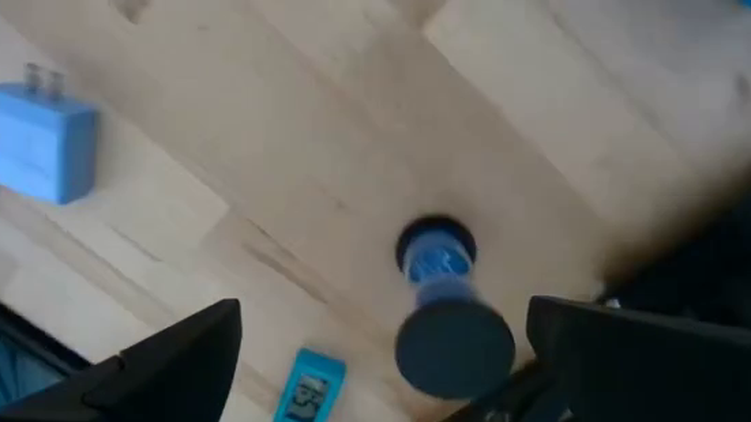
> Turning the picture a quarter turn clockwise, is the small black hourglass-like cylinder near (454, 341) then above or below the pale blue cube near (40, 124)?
below
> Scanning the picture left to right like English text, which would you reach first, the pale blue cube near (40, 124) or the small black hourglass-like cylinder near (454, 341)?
the pale blue cube
